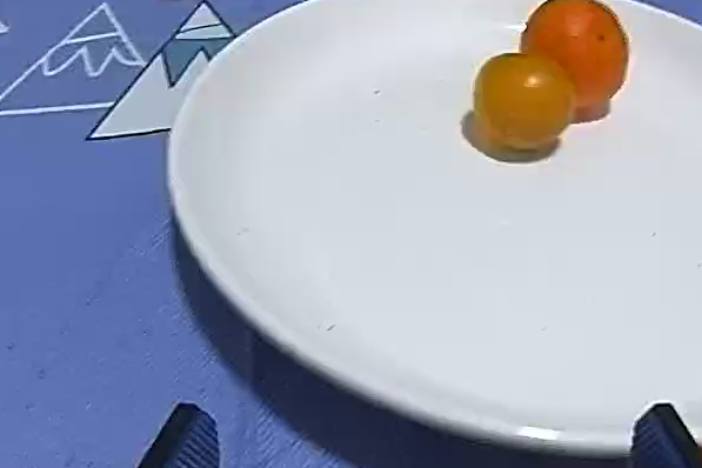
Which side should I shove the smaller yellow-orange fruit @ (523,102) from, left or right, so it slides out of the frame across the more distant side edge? Right.
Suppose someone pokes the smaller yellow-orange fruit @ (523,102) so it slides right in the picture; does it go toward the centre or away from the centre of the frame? Away from the centre.
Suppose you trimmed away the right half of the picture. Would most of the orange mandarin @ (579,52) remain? No.
